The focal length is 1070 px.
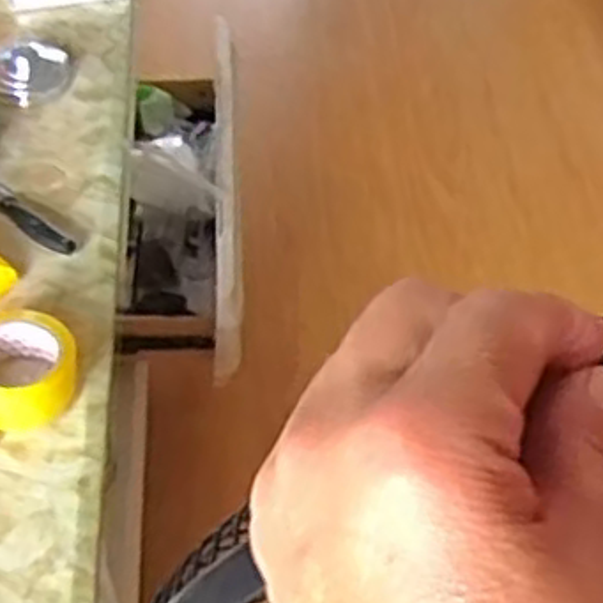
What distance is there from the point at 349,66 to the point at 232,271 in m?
0.773

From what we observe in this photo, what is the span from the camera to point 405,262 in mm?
1843

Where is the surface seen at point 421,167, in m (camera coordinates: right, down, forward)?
(0.204, -0.229, 1.864)

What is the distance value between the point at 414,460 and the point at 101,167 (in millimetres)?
1004

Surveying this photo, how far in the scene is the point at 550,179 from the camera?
75.51 inches

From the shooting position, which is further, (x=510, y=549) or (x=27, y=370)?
(x=27, y=370)

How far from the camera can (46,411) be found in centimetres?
92.1

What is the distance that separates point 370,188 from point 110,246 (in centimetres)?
81.9

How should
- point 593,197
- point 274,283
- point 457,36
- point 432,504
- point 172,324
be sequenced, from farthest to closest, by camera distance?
point 457,36 → point 593,197 → point 274,283 → point 172,324 → point 432,504

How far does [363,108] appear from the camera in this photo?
6.075 ft

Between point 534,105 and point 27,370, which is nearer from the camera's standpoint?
point 27,370

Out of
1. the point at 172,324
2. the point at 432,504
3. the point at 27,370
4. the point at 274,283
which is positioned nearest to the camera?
the point at 432,504

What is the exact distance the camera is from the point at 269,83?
5.885 feet

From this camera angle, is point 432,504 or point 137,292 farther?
point 137,292

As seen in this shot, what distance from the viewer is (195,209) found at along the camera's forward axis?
4.705 feet

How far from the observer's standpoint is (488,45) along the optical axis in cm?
211.6

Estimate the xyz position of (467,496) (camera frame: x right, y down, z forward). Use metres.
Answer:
(0.028, 0.033, 0.184)

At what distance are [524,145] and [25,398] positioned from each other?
1.242 metres

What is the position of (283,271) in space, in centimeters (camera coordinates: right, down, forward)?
(-2.9, -4.8, 170.6)

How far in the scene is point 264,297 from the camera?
166.2cm

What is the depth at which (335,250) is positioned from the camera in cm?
176.9

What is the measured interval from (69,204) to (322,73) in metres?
0.880

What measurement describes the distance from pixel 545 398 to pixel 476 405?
41 mm
